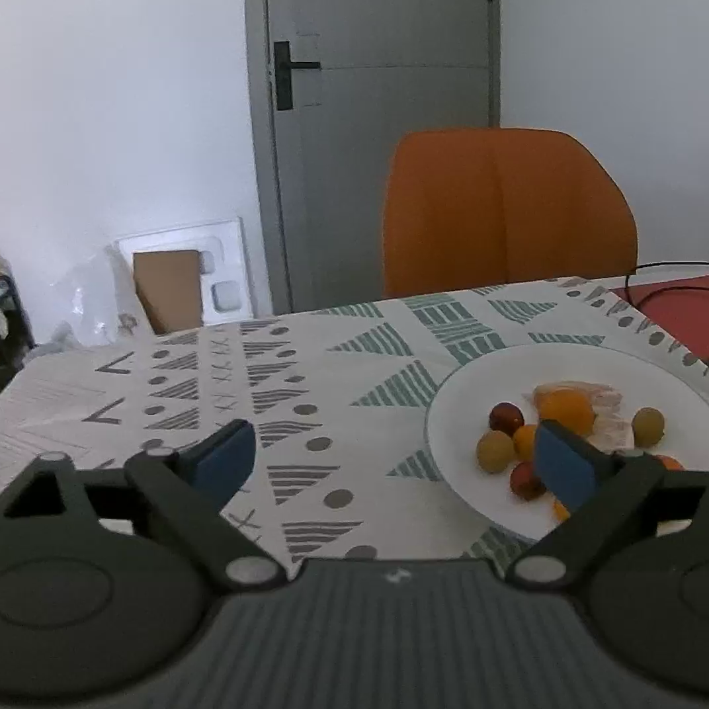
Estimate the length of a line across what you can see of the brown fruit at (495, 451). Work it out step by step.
Physical size ~ 2.8 cm
Edge pixels: (495, 430), (495, 473)
Size in the image = 473 - 430 = 43 px
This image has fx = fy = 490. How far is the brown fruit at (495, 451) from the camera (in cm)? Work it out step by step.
Depth = focal length * physical size / size in the image = 490 * 2.8 / 43 = 31.9 cm
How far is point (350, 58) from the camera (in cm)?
150.1
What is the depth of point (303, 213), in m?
1.678
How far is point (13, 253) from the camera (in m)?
1.399
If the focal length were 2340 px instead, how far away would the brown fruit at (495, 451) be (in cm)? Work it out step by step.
Depth = focal length * physical size / size in the image = 2340 * 2.8 / 43 = 152.4 cm
